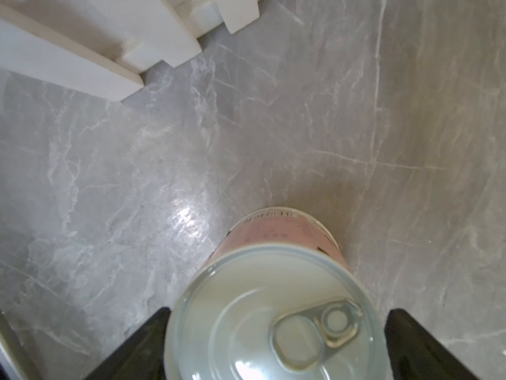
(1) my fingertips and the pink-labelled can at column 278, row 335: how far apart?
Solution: 1.1cm
